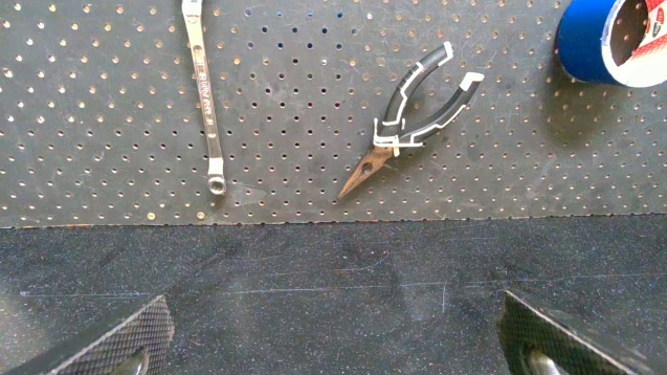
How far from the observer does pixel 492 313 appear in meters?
0.281

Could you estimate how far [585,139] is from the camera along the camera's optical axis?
14.38 inches

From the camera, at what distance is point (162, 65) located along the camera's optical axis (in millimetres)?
294

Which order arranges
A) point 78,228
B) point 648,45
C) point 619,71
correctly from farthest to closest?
point 78,228
point 648,45
point 619,71

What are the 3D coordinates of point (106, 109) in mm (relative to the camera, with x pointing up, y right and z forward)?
(72, -210, 306)

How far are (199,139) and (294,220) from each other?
13.0cm

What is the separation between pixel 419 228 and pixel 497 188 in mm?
99

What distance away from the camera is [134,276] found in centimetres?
30.0

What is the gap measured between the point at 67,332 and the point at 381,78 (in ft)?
1.086

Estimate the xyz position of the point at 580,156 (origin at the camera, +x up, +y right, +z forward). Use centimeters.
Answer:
(3.4, 26.9, 37.4)

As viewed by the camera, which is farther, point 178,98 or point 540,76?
point 540,76

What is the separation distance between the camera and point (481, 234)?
0.371 meters

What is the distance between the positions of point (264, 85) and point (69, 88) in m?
0.173

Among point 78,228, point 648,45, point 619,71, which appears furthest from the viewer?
point 78,228

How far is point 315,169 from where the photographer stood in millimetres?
351

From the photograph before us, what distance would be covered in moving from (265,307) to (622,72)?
0.366 metres

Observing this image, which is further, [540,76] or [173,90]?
[540,76]

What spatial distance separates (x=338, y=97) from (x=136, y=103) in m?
0.186

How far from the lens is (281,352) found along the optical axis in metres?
0.244

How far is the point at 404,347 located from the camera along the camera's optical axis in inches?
9.90

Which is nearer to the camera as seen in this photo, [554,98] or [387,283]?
[387,283]

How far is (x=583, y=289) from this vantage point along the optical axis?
1.012 feet

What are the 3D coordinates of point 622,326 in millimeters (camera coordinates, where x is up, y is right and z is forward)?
(-112, 233, 276)
